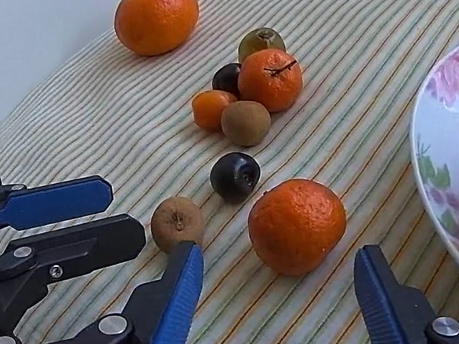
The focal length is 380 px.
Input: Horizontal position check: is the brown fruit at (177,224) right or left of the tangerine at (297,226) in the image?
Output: left
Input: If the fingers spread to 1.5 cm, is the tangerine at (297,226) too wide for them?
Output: yes
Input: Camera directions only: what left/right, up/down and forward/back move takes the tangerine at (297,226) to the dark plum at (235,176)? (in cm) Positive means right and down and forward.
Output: -2.6, -1.5, 4.3
